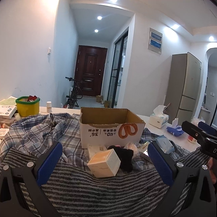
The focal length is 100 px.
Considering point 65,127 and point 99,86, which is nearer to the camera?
point 65,127

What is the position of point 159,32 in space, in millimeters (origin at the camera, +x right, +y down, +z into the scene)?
(1044, -1546, 1467)

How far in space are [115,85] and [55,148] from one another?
9.119 feet

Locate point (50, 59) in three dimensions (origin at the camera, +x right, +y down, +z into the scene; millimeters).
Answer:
(-855, -750, 1237)

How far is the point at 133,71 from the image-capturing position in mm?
1664

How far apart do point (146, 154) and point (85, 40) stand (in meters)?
4.492

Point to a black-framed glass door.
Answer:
[118, 73]

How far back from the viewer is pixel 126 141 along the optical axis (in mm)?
338

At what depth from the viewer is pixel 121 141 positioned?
0.332 meters

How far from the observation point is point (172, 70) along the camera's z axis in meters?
1.694

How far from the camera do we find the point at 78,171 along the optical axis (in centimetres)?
17.7

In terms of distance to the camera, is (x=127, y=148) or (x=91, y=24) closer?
(x=127, y=148)

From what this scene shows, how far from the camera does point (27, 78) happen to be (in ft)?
2.459

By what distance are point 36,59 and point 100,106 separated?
2.640m

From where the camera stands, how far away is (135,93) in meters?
1.803

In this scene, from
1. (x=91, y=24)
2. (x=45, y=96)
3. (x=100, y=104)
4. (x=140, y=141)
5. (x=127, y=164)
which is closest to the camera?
(x=127, y=164)

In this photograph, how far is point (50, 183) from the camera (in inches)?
4.99

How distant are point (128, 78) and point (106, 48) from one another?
115.53 inches
